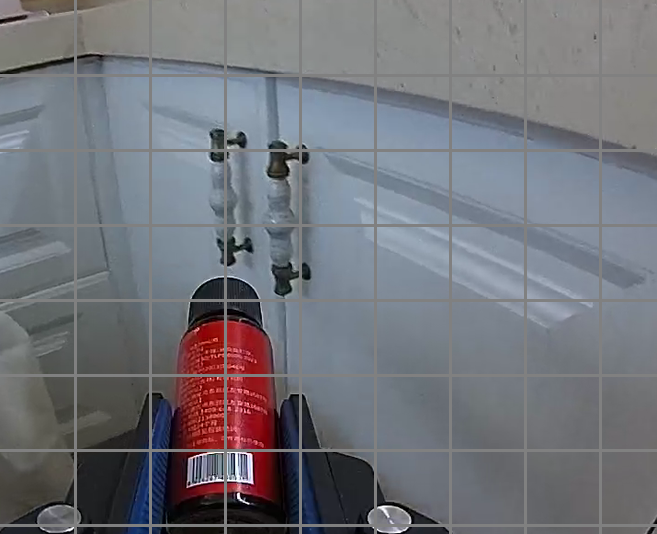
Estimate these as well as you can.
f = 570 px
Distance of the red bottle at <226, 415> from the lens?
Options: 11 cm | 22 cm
11 cm
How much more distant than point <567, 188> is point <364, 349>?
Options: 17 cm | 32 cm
17 cm
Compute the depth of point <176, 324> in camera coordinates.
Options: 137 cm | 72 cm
72 cm
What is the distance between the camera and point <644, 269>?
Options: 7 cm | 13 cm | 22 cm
22 cm
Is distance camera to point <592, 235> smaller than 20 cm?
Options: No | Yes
No
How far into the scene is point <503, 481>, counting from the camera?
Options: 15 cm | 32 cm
32 cm
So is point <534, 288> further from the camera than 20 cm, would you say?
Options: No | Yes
Yes
